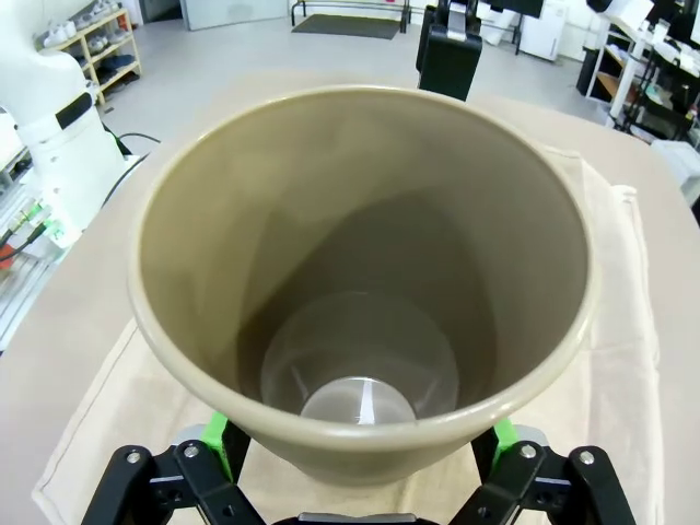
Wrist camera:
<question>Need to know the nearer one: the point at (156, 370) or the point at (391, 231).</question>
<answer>It looks like the point at (391, 231) is nearer.</answer>
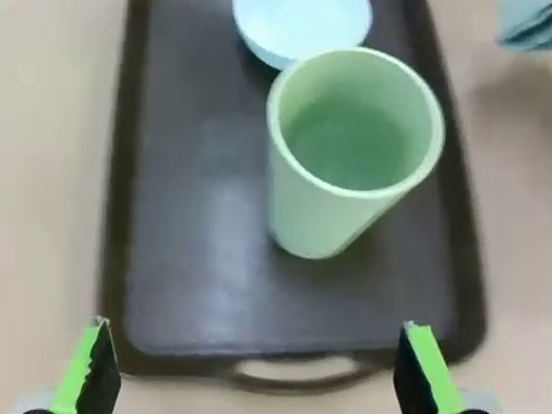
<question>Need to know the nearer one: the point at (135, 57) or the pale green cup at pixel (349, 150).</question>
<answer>It looks like the pale green cup at pixel (349, 150) is nearer.</answer>
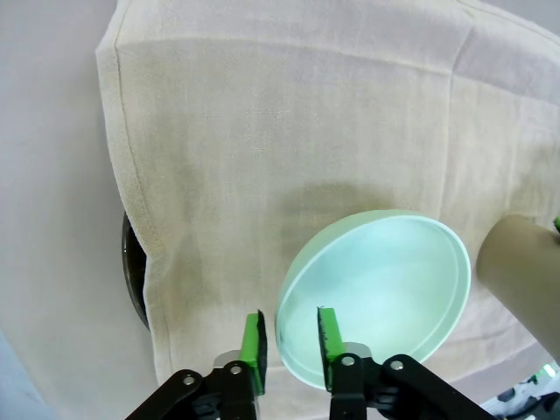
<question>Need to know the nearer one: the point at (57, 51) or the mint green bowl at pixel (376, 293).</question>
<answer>It looks like the point at (57, 51) is nearer.</answer>
